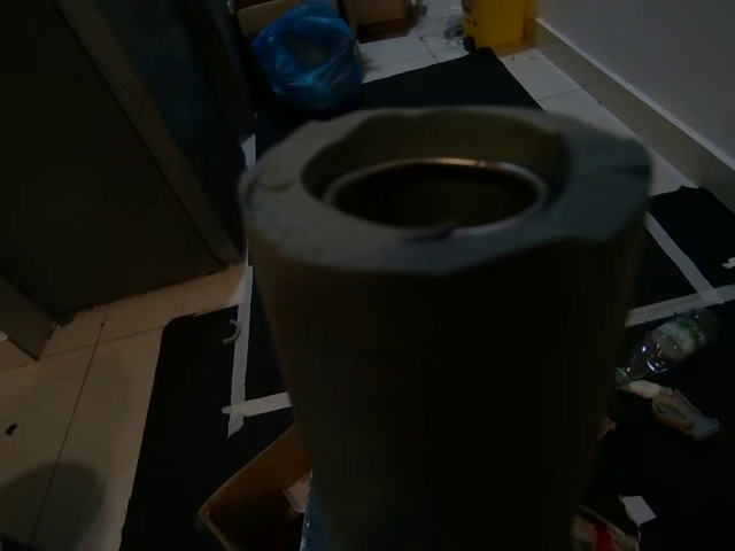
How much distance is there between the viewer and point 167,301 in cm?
98.3

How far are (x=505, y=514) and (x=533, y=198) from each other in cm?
5.8

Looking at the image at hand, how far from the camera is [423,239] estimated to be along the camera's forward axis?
0.061m

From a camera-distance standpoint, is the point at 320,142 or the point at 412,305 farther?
the point at 320,142

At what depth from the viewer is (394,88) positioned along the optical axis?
1.389m

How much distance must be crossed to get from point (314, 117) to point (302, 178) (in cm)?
136.1

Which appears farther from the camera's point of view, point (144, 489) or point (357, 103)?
point (357, 103)

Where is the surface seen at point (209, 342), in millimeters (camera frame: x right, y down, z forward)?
(-303, 134, 889)

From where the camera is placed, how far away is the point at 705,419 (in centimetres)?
60.4

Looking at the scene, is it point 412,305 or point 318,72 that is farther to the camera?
point 318,72

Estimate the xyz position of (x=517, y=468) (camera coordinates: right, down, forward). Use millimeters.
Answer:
(25, 34, 82)

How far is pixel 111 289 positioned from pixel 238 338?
0.329m

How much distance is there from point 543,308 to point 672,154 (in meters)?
1.091

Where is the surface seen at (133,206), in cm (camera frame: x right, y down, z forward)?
(-43.6, -12.1, 86.6)

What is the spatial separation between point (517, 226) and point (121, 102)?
2.729ft

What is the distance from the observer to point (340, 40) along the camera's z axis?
4.215ft

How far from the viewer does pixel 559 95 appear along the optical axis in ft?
3.940

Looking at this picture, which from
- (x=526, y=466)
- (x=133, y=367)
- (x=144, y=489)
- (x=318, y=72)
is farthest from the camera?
(x=318, y=72)

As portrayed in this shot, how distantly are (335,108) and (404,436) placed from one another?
1370 mm

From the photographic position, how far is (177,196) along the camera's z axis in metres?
0.865

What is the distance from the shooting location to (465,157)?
0.088m

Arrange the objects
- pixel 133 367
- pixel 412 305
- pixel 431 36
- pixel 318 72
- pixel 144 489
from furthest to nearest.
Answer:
pixel 431 36 > pixel 318 72 > pixel 133 367 > pixel 144 489 > pixel 412 305

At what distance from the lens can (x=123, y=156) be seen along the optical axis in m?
0.799
